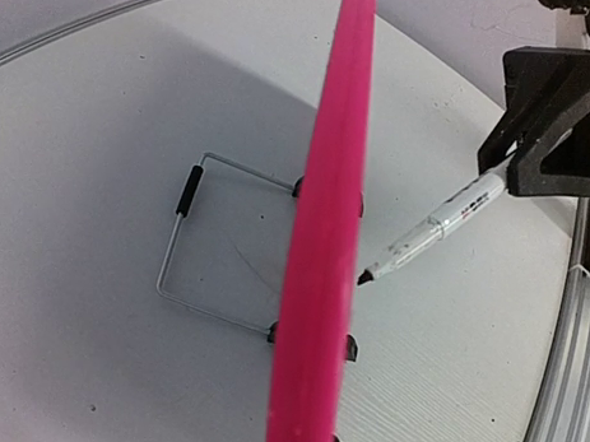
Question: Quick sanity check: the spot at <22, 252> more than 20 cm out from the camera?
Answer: Yes

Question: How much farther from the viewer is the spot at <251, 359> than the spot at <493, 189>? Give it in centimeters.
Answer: 18.5 cm more distance.

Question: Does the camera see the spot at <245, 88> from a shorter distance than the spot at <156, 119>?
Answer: No

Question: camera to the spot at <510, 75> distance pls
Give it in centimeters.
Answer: 20.4 cm, roughly.

